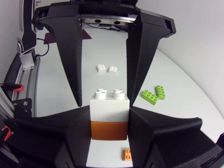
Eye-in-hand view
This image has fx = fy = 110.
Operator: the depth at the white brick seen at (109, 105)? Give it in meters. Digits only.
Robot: 0.081
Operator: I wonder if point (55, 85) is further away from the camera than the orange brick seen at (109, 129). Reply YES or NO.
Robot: YES
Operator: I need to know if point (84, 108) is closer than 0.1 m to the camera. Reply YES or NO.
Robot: YES
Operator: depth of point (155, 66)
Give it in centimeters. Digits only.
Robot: 59.3
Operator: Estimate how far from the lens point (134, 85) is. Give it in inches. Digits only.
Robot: 3.6
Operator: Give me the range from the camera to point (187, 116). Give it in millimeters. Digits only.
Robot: 355
